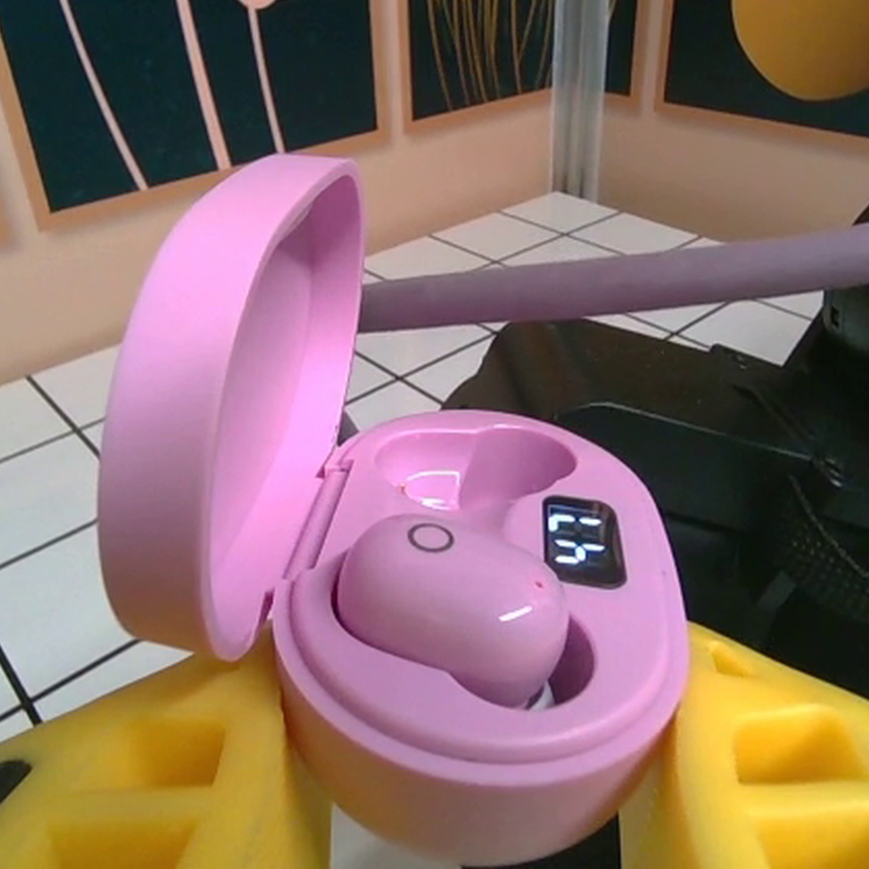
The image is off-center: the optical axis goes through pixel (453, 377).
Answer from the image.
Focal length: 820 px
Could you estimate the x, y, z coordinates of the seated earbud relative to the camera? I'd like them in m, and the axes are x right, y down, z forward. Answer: -0.001, 0.019, 0.069
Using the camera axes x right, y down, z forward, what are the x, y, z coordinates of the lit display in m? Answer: 0.013, 0.018, 0.086
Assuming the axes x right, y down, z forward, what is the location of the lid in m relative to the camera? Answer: -0.015, 0.002, 0.054
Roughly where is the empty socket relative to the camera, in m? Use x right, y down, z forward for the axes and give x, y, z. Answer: 0.001, 0.012, 0.108
